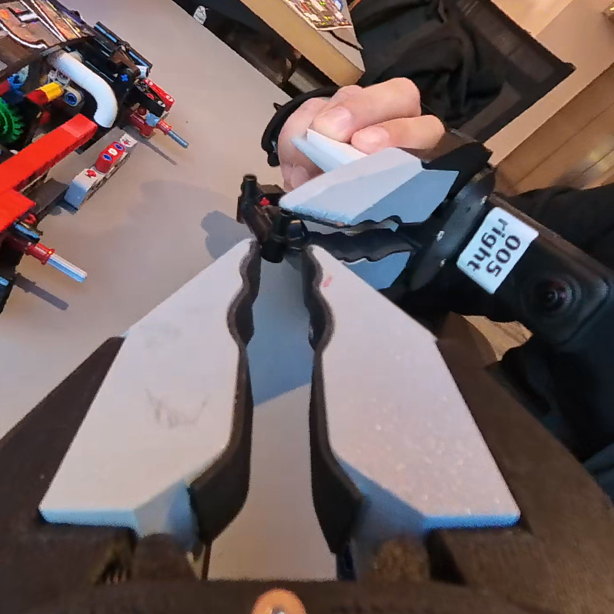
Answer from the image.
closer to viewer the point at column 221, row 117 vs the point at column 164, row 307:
The point at column 164, row 307.
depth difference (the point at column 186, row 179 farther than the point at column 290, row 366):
49 millimeters.
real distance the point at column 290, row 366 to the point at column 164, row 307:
166 millimeters.
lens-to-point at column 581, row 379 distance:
301 millimeters.
